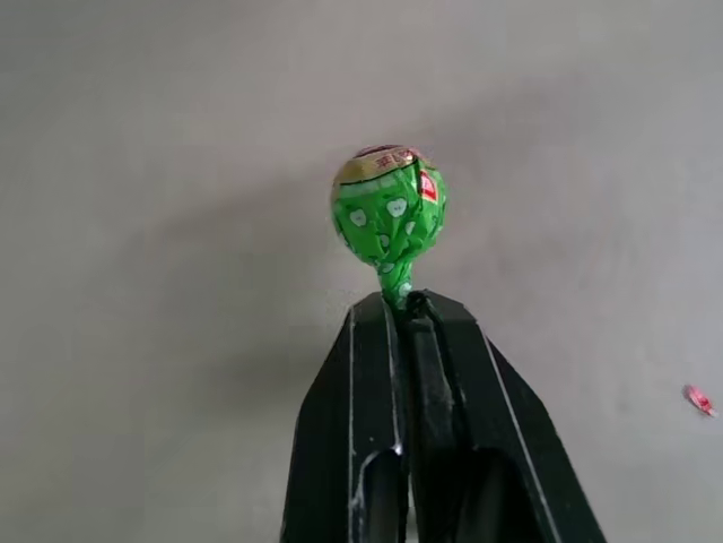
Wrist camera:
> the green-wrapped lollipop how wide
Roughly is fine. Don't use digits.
twenty-three millimetres
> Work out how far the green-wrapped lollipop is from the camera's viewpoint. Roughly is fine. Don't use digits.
eighty-six millimetres
